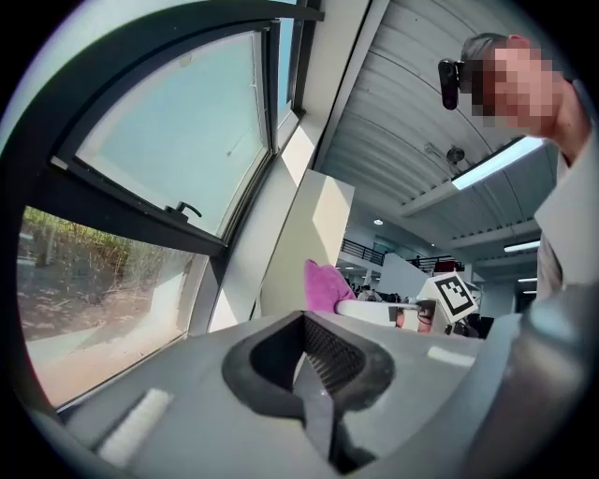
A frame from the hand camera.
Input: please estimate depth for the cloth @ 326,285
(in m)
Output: 0.181 m
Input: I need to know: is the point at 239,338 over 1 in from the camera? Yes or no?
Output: yes
